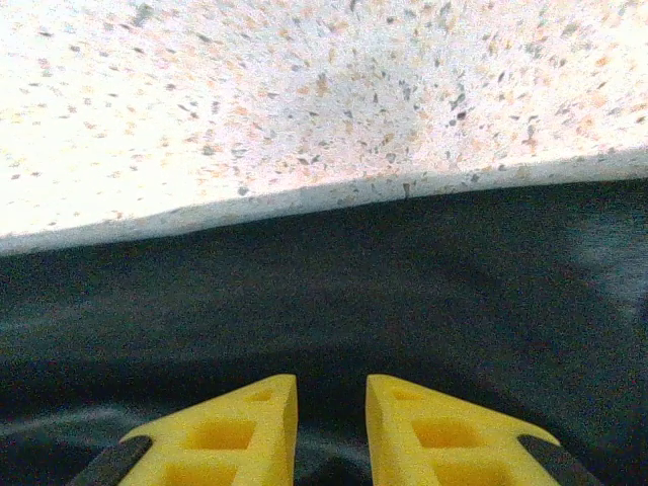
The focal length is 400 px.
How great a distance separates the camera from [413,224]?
13.2 cm

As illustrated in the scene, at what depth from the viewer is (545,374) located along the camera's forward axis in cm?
14.3

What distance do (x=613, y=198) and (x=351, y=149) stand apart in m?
0.083

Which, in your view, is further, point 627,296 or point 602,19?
point 627,296

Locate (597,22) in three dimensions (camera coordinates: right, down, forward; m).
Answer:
(0.076, -0.063, 0.110)

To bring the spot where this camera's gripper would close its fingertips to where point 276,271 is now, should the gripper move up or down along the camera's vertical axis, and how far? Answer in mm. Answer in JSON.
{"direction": "up", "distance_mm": 26}

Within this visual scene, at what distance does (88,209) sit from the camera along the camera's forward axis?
0.145 meters

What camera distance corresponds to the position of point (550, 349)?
0.141 m

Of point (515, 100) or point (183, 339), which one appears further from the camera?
point (183, 339)

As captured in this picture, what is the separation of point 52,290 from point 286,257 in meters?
0.097

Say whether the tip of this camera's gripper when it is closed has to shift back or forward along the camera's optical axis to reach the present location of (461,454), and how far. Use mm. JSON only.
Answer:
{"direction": "back", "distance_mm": 34}

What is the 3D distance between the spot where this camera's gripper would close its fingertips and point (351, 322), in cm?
5.4

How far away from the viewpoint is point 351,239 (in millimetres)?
136

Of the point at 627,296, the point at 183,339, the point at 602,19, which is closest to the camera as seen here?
the point at 602,19

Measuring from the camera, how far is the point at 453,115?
12.2 cm

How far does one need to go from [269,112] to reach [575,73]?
9.2cm

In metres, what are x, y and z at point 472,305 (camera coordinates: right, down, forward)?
(0.052, 0.021, 0.139)

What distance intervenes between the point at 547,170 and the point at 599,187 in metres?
0.017

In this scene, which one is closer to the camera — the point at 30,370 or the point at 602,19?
the point at 602,19

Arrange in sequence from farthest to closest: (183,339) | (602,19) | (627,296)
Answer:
(183,339)
(627,296)
(602,19)

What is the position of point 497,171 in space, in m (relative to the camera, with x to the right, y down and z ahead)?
(0.055, -0.024, 0.126)

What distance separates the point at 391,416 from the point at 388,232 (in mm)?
74

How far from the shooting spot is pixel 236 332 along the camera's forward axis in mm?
152

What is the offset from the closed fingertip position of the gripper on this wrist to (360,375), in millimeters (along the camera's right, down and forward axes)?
(12, 14, 58)

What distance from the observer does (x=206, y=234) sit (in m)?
0.142

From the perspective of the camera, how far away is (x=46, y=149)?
13.8 cm

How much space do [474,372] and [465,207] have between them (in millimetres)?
62
